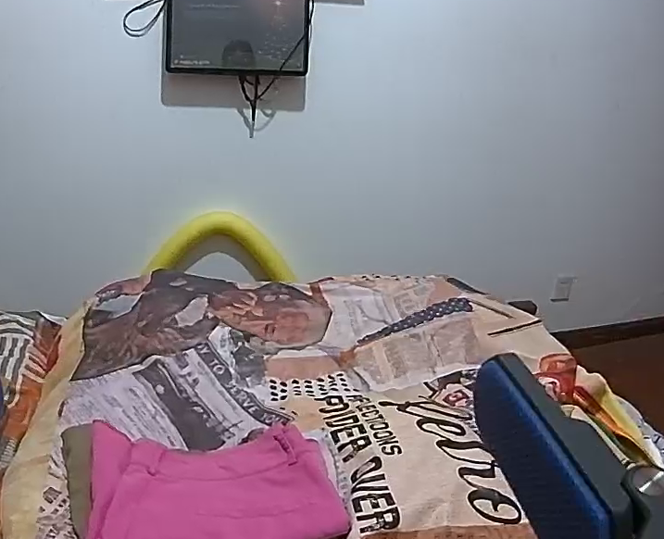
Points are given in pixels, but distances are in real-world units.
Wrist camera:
Let me check the distance from the spot at (175,153) to the spot at (81,220).
=> 0.35 m.
I want to know how far the spot at (384,503) is from the spot at (544,7).
=> 1.73 m.
Which of the spot at (544,7) and the spot at (412,507) is at the greater distance from the camera?
=> The spot at (544,7).
From where this photo was taken, how far away is the spot at (444,156)?
=> 1.78 m.
